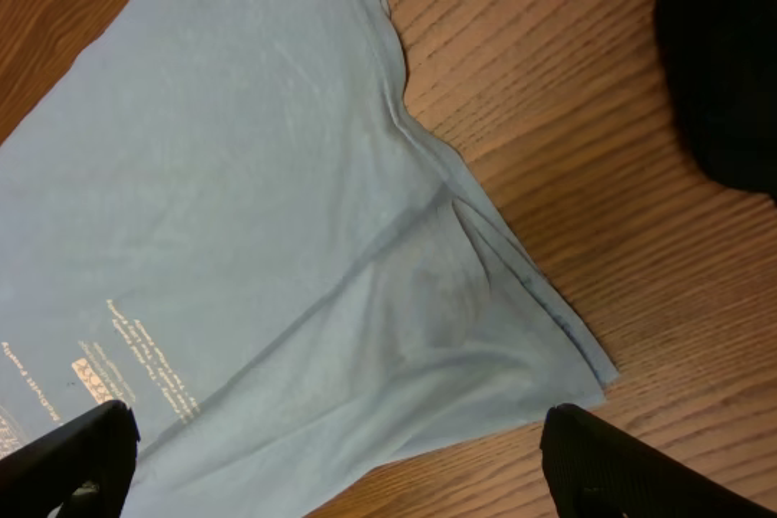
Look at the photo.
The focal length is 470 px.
> If you ran np.flipud on the photo, which side would the T-shirt @ (222, 253) appear on, right or left?
Left
> The black garment @ (731, 41) sits toward which compass direction, east or west, if this photo was taken with the camera level and looking north?
East
